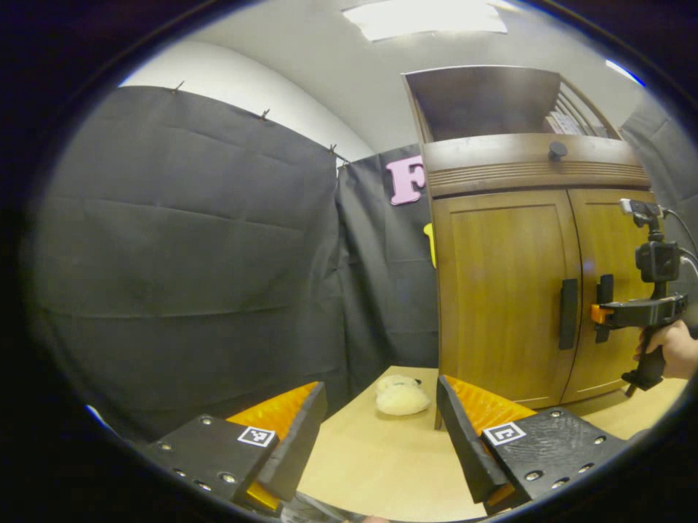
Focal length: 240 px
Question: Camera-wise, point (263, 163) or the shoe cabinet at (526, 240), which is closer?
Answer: the shoe cabinet at (526, 240)

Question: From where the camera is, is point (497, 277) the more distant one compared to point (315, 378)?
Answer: no

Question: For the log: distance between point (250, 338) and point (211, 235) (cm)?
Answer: about 50.7 centimetres

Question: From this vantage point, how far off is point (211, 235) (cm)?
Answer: about 81.8 centimetres

